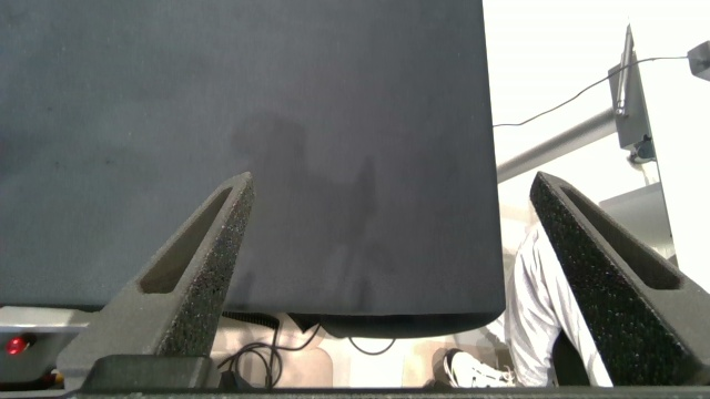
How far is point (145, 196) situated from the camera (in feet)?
0.927

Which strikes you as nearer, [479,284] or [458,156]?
[479,284]

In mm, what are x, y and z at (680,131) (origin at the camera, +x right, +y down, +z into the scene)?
(501, -108, 559)

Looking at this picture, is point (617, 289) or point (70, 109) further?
point (70, 109)

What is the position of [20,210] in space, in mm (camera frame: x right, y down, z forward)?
(-242, 7, 256)

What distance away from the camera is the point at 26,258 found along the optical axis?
25.0 cm

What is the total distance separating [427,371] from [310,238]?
92.3 centimetres

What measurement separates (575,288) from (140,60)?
1.161 ft

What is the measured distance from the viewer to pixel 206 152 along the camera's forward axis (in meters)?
0.306

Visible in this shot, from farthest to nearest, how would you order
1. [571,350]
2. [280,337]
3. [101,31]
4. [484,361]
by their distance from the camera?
1. [484,361]
2. [280,337]
3. [571,350]
4. [101,31]

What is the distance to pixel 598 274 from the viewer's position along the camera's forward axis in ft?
0.290

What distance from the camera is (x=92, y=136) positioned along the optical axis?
28.1 cm

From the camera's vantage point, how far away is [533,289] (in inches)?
29.68

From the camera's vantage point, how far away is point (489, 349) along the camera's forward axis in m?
1.126

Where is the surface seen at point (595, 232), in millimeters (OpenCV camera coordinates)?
(61, 8, 93)

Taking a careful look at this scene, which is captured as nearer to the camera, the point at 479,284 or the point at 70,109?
the point at 70,109

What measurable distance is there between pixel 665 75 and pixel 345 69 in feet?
1.838

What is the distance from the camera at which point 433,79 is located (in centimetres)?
39.8

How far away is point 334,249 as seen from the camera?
32.0cm

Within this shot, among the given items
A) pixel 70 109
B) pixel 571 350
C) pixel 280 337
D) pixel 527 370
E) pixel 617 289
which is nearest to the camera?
pixel 617 289

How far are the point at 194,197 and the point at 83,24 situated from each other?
0.571 ft
